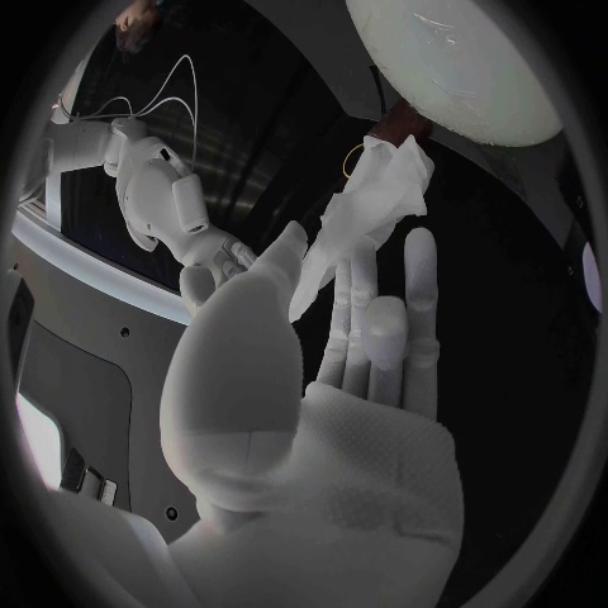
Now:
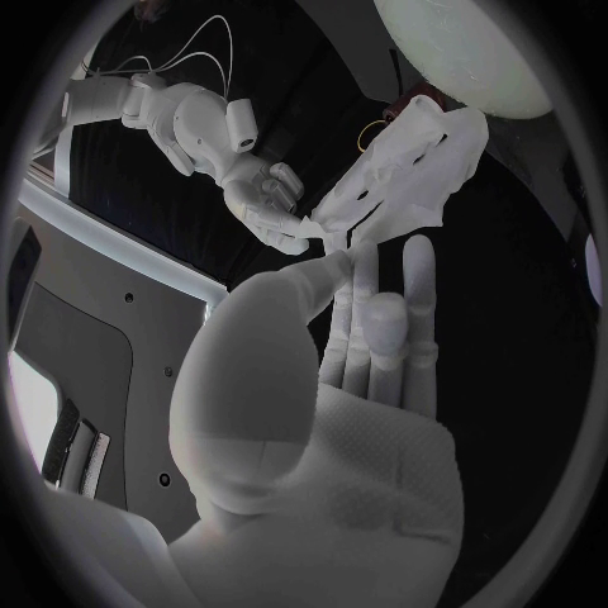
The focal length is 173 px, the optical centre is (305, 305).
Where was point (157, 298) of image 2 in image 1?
[154, 331]
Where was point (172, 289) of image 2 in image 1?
[168, 320]
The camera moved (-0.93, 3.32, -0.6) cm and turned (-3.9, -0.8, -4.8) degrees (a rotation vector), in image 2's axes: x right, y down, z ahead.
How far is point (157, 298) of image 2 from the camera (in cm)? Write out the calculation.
Match in image 1: (154, 331)
Lens distortion: too large to triangulate
Depth by eye ≈ 99.7 cm
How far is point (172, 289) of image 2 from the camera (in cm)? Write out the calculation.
Match in image 1: (168, 320)
Lens distortion: too large to triangulate
Depth by eye ≈ 111.9 cm
